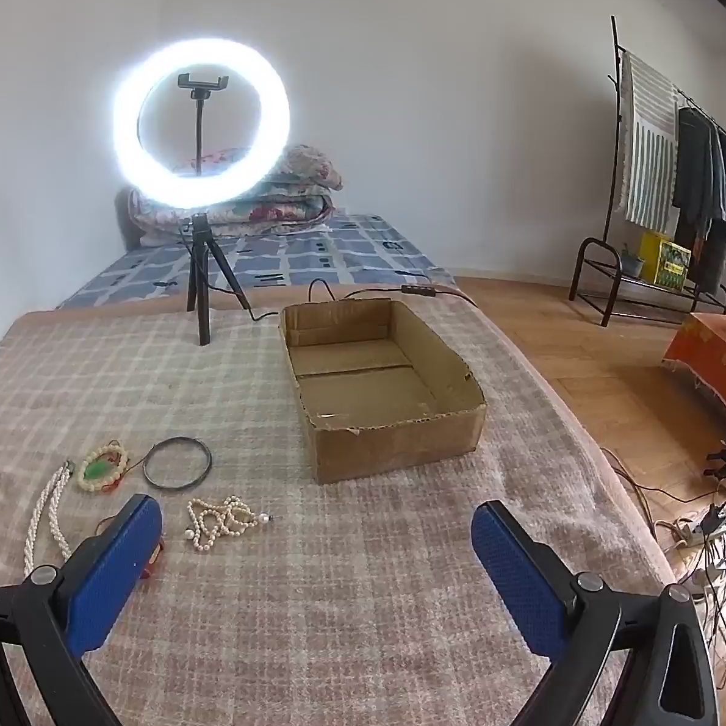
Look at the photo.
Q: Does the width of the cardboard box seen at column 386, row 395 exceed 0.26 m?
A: no
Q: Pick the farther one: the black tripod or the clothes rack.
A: the clothes rack
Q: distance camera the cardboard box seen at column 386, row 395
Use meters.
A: 0.426 m
